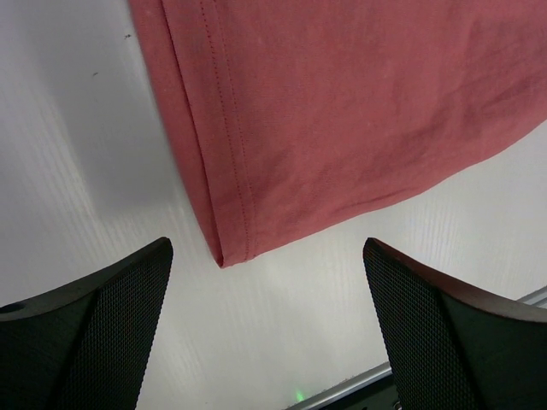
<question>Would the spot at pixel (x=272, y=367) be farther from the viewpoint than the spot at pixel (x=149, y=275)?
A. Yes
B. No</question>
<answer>A</answer>
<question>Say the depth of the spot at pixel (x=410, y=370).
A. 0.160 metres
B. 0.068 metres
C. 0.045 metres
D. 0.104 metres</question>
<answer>D</answer>
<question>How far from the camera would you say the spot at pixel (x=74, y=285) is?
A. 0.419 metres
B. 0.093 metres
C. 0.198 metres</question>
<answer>B</answer>
